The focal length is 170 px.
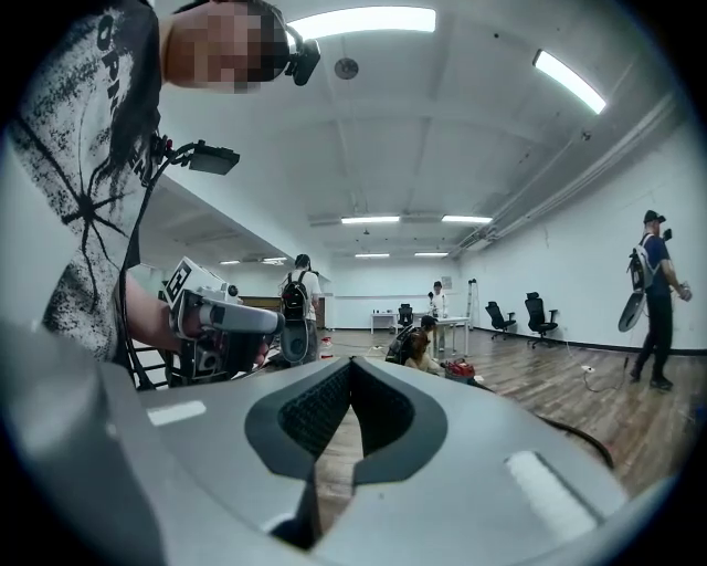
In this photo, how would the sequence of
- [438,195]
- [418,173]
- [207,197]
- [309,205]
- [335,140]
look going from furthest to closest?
[309,205], [438,195], [418,173], [335,140], [207,197]

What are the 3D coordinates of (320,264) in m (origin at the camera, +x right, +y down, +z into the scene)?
(-1.133, -0.506, 5.703)

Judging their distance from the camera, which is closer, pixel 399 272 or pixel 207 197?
pixel 207 197

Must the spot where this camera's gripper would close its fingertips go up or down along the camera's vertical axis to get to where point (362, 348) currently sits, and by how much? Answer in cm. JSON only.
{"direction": "down", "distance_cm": 158.9}

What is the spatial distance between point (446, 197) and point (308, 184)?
323.3 centimetres

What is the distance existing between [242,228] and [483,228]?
5.484 metres

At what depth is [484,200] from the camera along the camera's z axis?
3.379 metres

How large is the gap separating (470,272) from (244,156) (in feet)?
23.061

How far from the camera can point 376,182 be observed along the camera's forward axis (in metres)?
3.309

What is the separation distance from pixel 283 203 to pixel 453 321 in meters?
4.194

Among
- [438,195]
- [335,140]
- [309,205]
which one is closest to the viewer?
[335,140]

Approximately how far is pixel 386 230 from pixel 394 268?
157.5 centimetres

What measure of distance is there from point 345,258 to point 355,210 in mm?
2425

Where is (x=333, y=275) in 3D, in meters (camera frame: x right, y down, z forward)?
(-0.796, -0.140, 6.381)

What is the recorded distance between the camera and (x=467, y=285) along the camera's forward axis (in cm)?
555.8

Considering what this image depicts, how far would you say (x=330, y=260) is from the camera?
6486 millimetres

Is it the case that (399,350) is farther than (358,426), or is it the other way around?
(399,350)

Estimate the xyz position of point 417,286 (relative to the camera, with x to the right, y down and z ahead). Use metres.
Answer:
(2.272, 0.267, 5.840)

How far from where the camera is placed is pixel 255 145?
2193 mm

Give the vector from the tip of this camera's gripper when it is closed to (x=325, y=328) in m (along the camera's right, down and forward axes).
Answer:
(-1.071, 1.815, 6.060)

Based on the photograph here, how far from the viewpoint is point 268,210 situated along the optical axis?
282.8 cm

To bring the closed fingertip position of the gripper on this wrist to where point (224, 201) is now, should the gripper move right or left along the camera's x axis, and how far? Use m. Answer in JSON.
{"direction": "left", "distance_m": 1.693}

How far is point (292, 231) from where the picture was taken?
376.0 cm

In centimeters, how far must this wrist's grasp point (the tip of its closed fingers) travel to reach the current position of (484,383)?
255.6

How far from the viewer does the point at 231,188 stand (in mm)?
1883

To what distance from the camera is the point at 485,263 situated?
452.7 cm

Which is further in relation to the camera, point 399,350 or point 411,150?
point 411,150
